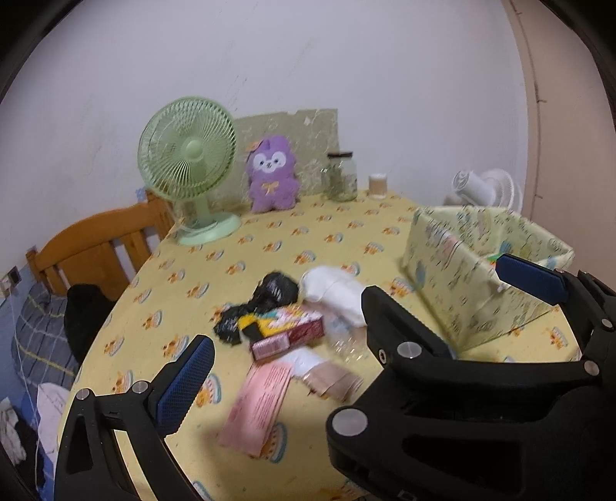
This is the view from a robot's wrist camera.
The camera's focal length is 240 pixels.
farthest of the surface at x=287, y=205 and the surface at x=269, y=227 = The surface at x=287, y=205
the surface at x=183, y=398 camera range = 3 inches
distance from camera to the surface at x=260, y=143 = 23 inches
